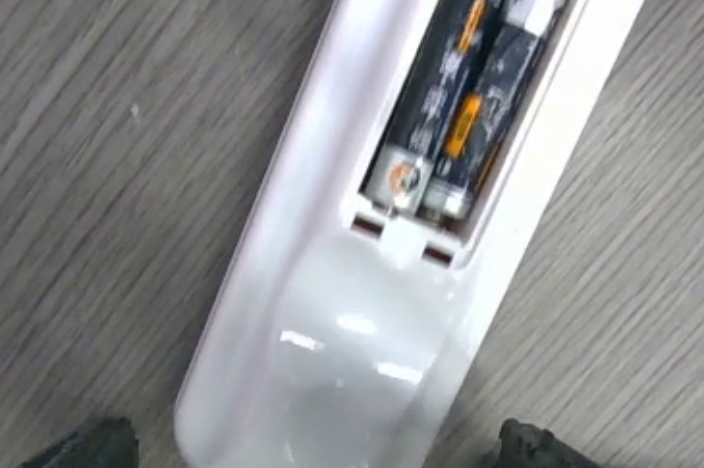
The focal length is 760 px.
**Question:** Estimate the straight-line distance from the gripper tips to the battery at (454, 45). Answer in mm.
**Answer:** 75 mm

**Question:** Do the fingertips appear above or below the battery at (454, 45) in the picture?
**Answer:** below

